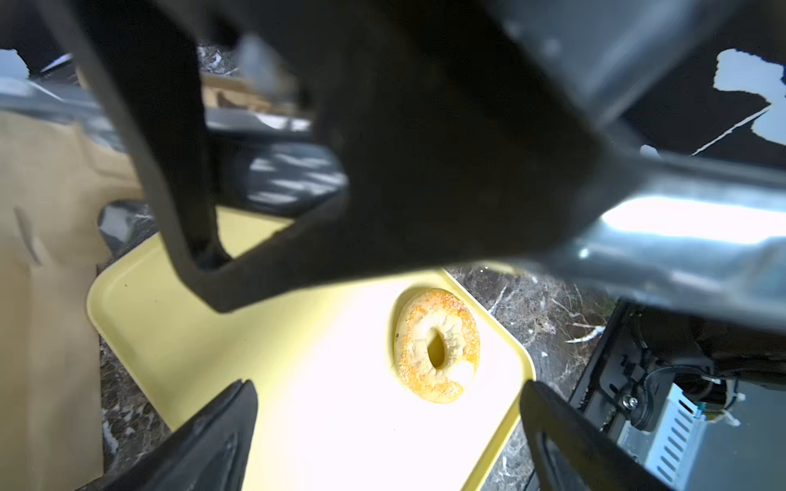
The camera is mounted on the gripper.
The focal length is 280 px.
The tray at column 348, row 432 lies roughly 21 cm from the fingertips.
